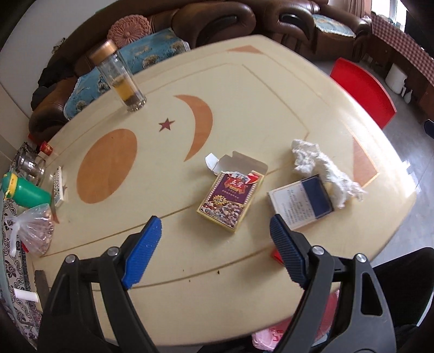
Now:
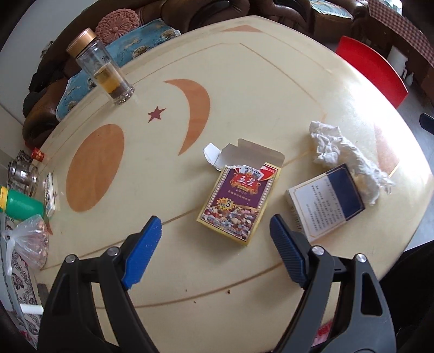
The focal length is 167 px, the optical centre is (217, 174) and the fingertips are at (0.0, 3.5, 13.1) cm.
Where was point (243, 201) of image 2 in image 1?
[233, 198]
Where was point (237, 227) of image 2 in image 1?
[227, 218]
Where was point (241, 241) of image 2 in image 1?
[229, 229]
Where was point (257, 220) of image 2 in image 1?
[243, 213]
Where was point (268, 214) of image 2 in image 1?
[253, 209]
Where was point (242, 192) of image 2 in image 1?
[232, 192]
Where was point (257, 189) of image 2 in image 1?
[244, 190]
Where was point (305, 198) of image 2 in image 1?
[281, 198]
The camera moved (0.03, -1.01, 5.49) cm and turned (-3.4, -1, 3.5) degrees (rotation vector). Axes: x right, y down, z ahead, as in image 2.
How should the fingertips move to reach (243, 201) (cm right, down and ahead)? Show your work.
In image 1: (233, 198)
Lens distortion: small
Without the rotation = (233, 198) rotated by (3.4, 1, -3.5) degrees = (237, 187)
Shift in y = 187 − 201 = -14 px
Pixels from centre = 187 − 174 = 13 px
Depth = (focal length × move down − pixels from centre × move ahead) / shift = (167 × (-1.01) − 13 × 5.49) / (-14) = (-168.67 − 71.37) / (-14) = -240.04 / (-14) = 17.1 cm
Right of the camera = (x − centre x) × depth / focal length = (243 − 217) × 17.1 / 167 = 2.7 cm
Down from the camera = (y − centre y) × depth / focal length = (201 − 174) × 17.1 / 167 = 2.8 cm
From the fingertips = (right, down, depth) − fingertips = (2.7, 2.8, 17.1) − (0.0, 3.5, 13.1) = (2.7, -0.7, 4.0) cm
Would closing now pinch that exact spot? no
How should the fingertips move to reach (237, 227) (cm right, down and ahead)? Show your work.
In image 1: (227, 218)
Lens distortion: too large to triangulate
Depth ≈ 15.8 cm
Right of the camera ≈ 2.0 cm
Down from the camera ≈ 5.2 cm
From the fingertips = (right, down, depth) − fingertips = (2.0, 5.2, 15.8) − (0.0, 3.5, 13.1) = (2.0, 1.7, 2.7) cm
Would closing now pinch that exact spot? no
